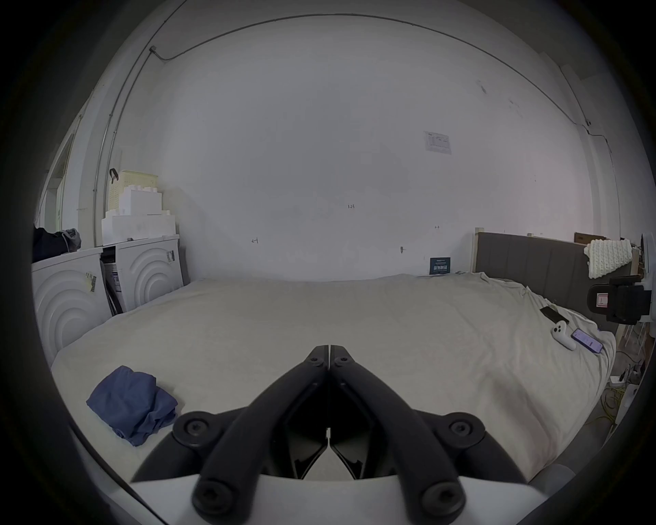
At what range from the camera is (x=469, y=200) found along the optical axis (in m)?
1.157

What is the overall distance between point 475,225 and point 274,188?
1484 mm

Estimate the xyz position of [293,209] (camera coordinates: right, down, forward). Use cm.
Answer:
(-22.5, -34.2, 119.9)

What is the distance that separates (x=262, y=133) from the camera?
110.2cm

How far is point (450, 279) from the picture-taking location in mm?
1022

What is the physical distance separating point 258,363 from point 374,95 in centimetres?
166.2

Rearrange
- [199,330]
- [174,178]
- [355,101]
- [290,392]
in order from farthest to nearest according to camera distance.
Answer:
1. [174,178]
2. [355,101]
3. [199,330]
4. [290,392]

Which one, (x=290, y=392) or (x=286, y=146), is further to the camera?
(x=286, y=146)

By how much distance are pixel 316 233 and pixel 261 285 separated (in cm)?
47.5

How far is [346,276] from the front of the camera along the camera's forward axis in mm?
1263

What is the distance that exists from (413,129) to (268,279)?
1.459m

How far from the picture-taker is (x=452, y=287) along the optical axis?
2.914 ft

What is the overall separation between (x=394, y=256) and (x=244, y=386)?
113.4 centimetres

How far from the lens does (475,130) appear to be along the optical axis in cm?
103.4

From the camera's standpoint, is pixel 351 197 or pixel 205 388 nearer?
pixel 205 388

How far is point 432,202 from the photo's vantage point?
117.2cm

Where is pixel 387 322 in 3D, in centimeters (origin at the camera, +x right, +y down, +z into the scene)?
(20.1, 20.1, 62.2)

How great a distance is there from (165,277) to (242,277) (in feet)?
1.827

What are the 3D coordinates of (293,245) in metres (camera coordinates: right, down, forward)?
(-0.227, -0.113, 1.237)

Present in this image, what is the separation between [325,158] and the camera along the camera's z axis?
1.136 m

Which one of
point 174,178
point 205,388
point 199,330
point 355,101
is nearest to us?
point 205,388

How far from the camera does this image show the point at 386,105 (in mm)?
1043

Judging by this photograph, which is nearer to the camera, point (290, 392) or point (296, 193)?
point (290, 392)
